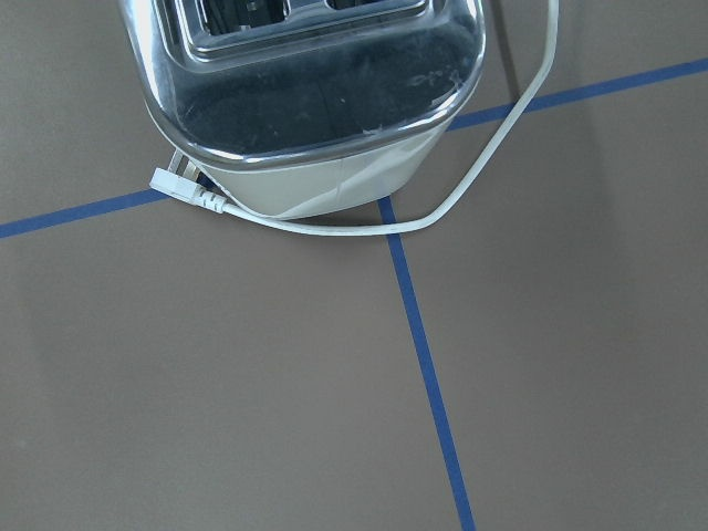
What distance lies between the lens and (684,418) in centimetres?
40.0

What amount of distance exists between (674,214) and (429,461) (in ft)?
0.900

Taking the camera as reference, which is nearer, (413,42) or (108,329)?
(413,42)

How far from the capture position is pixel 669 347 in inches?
15.83

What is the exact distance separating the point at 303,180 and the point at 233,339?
17.7cm

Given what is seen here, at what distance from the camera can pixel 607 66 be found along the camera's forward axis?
16.11 inches

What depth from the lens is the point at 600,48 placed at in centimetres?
41.0

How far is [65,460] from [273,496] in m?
0.156

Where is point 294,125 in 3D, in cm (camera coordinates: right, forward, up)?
(-2.5, 21.4, 5.9)

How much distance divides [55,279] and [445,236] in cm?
29.6

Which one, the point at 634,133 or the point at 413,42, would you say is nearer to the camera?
the point at 413,42

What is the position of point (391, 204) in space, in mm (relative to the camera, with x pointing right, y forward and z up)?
(29, 398, 49)

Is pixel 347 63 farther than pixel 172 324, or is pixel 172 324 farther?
pixel 172 324

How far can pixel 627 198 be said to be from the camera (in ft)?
1.331

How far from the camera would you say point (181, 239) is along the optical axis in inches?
15.34

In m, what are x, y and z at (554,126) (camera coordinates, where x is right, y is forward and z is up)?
(0.159, 0.406, 0.111)

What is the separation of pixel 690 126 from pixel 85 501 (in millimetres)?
550

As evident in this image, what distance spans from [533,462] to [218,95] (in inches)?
13.59

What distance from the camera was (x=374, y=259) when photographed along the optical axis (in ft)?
1.297

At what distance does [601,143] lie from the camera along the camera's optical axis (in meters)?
0.407

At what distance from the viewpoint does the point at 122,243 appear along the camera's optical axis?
388 millimetres
